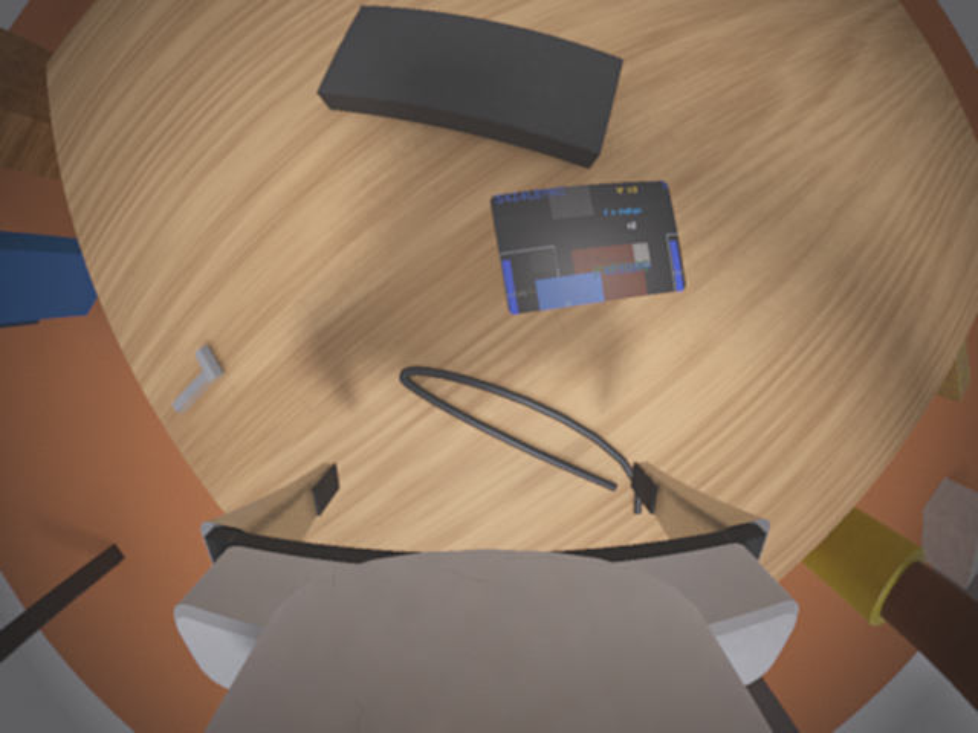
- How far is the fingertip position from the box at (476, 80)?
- 16.0 cm
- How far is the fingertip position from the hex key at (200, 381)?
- 15.2 cm
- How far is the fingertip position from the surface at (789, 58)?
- 30.7 cm
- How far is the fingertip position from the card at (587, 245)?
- 10.8 cm
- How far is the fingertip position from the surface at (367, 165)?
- 14.5 cm
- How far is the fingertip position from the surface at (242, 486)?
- 14.4 cm
